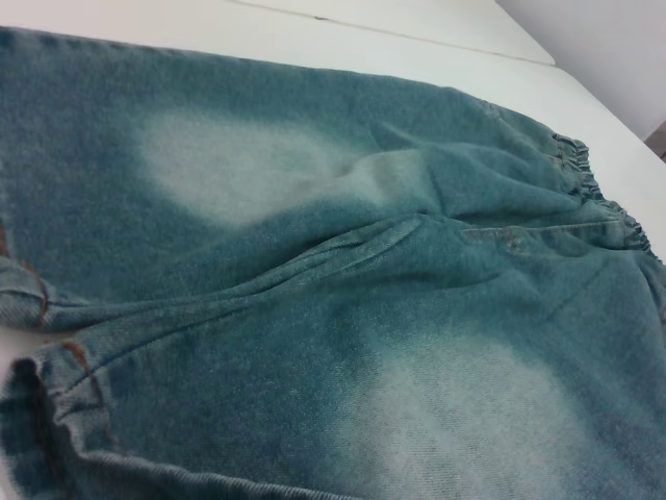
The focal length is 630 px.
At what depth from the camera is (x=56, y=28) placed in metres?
0.340

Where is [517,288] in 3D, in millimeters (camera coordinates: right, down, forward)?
(107, 19, 357)

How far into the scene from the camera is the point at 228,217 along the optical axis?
0.294 meters

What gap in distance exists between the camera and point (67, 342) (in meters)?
0.206

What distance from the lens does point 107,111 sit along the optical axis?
30.6cm

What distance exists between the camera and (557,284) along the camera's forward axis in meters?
0.381

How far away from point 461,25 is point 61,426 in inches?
26.81

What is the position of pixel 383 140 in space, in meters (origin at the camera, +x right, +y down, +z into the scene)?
(0.037, -0.073, 0.410)

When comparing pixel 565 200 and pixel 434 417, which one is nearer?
pixel 434 417

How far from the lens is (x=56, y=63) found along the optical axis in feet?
1.020

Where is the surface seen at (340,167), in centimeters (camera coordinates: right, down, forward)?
(0.8, -5.0, 36.8)

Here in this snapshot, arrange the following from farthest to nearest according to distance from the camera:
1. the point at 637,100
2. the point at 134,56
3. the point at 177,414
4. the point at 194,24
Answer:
the point at 637,100 → the point at 194,24 → the point at 134,56 → the point at 177,414

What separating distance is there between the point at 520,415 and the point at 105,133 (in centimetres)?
23.2

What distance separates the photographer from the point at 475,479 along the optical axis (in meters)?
0.256

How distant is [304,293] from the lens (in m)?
0.272

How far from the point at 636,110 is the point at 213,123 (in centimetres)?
69.9

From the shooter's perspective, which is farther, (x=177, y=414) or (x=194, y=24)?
(x=194, y=24)

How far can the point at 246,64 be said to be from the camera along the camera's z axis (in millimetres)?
389

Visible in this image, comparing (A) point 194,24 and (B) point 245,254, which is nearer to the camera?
(B) point 245,254

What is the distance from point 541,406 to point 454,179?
0.460 ft

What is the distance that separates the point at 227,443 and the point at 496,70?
0.585m

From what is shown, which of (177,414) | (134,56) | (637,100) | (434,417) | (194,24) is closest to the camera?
(177,414)

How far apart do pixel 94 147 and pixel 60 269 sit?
0.247 ft
